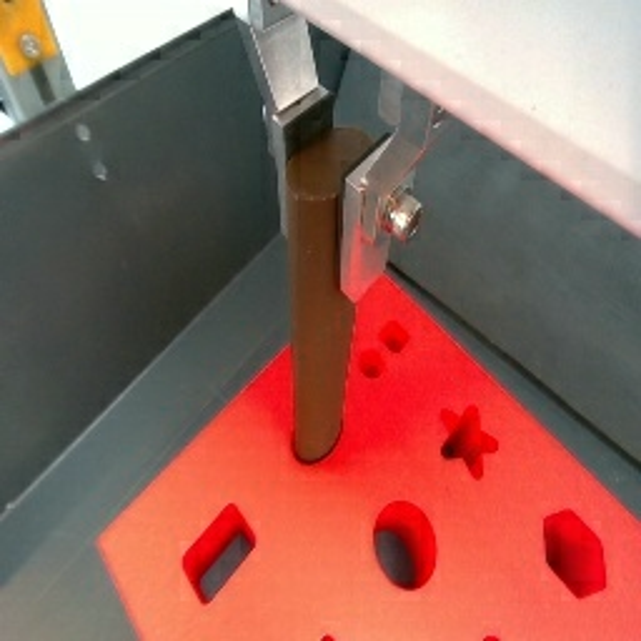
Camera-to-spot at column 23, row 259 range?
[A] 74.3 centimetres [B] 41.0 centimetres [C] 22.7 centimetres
C
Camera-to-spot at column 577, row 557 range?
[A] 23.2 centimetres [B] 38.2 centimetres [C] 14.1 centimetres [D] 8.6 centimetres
A
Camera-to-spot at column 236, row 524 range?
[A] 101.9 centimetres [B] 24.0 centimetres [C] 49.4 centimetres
B
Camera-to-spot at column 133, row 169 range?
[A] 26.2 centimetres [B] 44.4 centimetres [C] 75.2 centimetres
A
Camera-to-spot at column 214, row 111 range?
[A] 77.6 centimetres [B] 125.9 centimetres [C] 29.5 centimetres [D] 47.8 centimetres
C
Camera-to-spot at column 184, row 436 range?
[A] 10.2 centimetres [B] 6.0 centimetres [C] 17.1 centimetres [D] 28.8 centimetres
D
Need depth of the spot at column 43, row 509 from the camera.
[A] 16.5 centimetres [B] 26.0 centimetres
B
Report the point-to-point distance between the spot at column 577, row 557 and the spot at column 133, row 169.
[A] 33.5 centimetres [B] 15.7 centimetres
A
